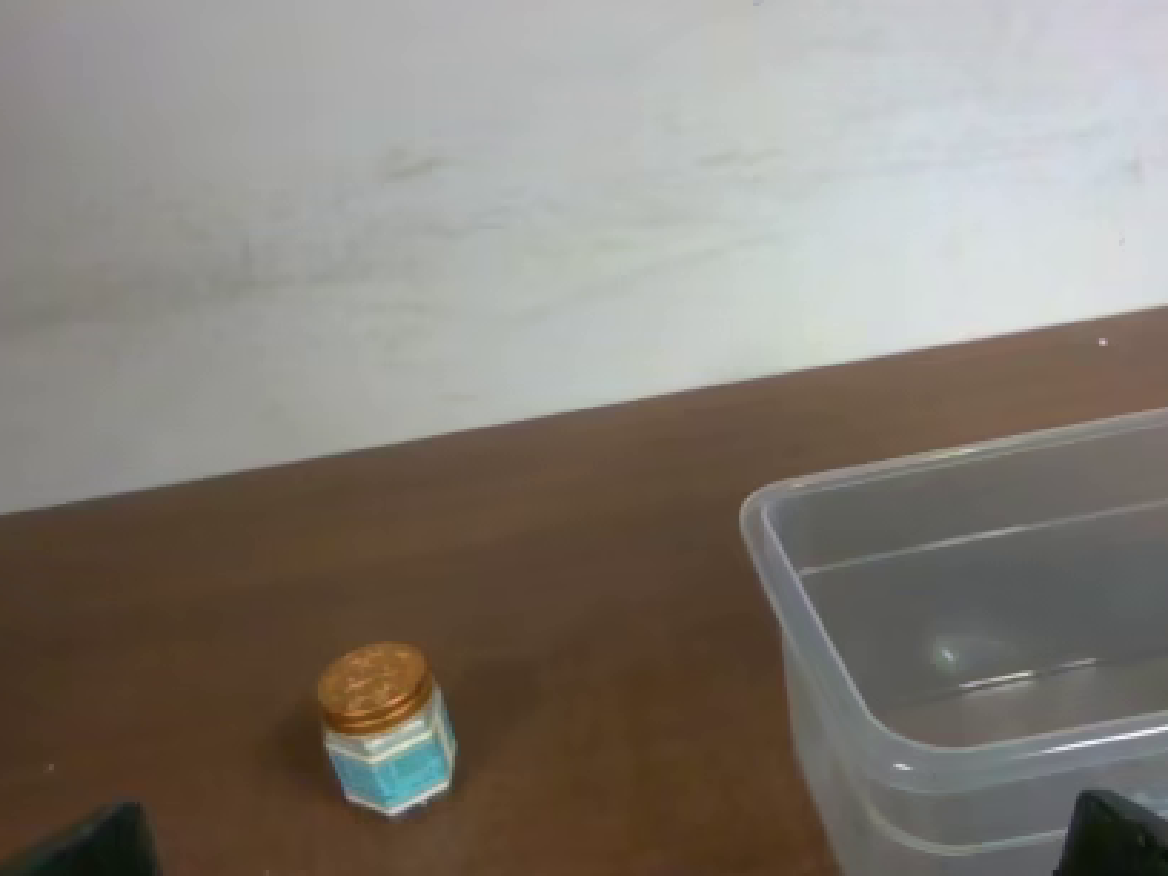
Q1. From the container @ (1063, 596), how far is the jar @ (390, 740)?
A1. ~24.3 cm.

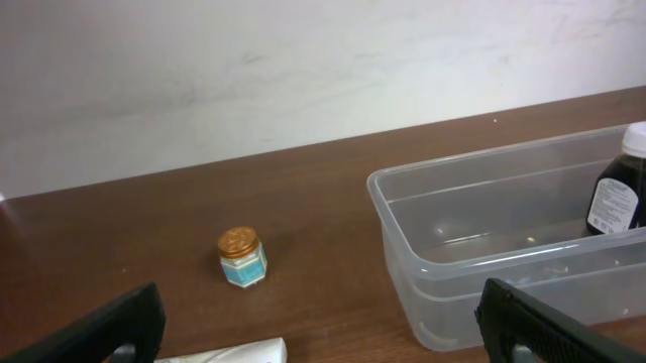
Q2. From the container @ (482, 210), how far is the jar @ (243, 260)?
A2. ~24.5 cm.

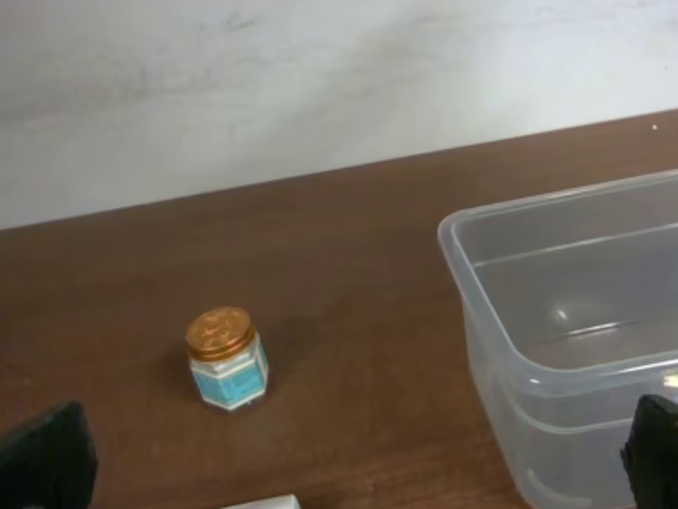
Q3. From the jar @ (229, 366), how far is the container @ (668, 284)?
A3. ~26.8 cm.

